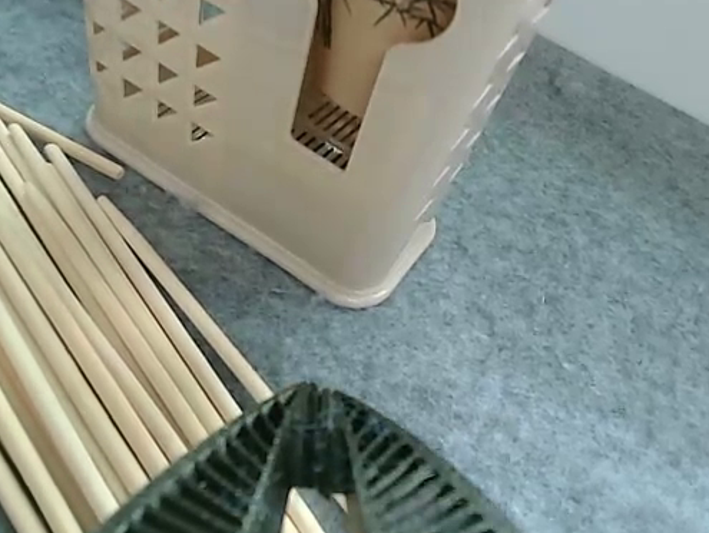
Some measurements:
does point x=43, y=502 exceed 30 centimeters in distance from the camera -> no
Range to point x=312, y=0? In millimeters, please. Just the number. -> 171
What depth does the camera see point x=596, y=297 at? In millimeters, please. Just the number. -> 282
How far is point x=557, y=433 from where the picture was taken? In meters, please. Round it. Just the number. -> 0.23
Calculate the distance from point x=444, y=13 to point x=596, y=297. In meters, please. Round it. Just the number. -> 0.17
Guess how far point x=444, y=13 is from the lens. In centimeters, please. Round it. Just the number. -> 16
